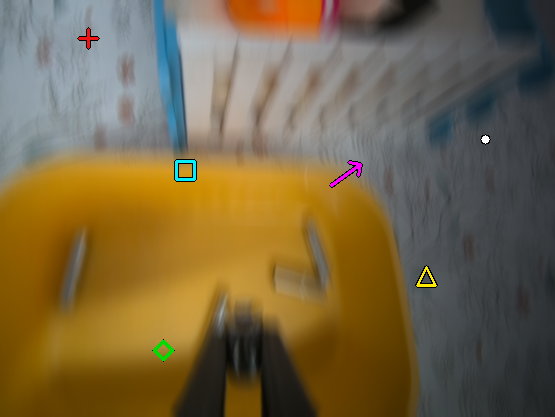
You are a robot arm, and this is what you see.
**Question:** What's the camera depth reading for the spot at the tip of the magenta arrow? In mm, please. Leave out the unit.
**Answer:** 245

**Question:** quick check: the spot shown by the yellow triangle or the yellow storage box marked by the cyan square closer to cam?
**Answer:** yellow storage box marked by the cyan square

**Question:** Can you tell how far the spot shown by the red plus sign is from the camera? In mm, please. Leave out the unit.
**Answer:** 194

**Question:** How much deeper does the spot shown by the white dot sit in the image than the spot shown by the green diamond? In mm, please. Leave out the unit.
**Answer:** 147

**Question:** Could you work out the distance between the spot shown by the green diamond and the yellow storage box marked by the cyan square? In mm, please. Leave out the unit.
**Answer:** 121

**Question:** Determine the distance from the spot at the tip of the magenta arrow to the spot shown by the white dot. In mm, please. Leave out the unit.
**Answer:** 173

